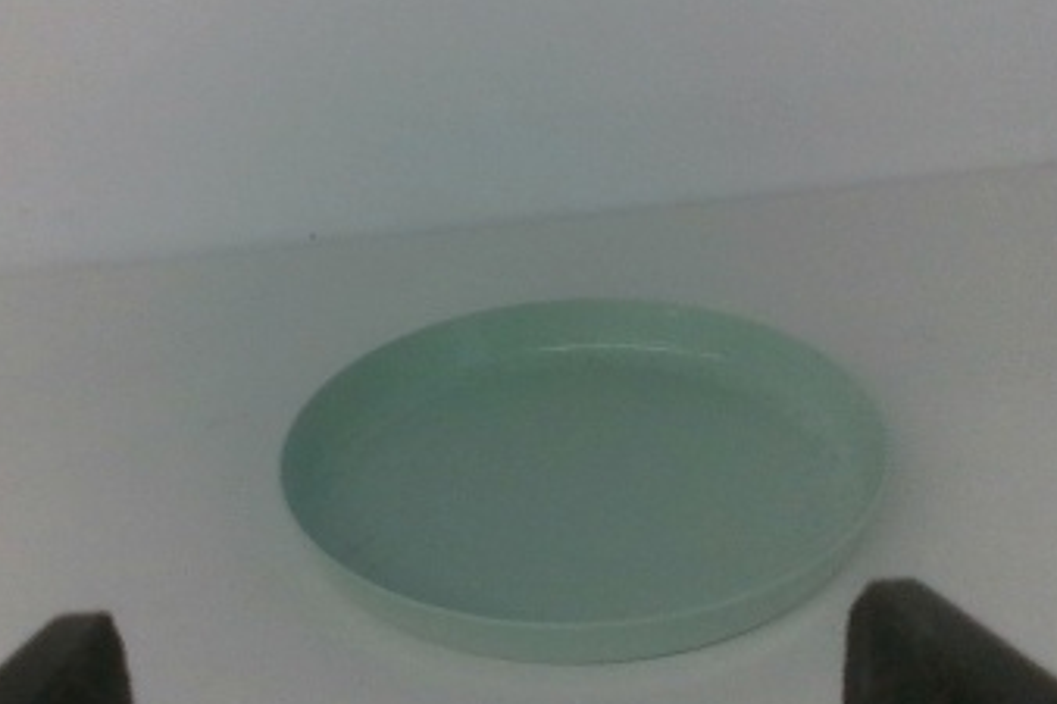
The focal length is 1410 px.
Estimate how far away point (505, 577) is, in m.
0.41
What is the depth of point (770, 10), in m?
0.62
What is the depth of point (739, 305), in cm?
56.8
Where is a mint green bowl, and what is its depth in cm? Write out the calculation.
Pixel: (586, 467)
Endpoints: (283, 481), (877, 481)
Span in pixels = 877 - 283 = 594 px
Real span: about 18.5 cm
Depth = focal length * real span / span in pixels = 1410 * 18.5 / 594 = 43.9 cm
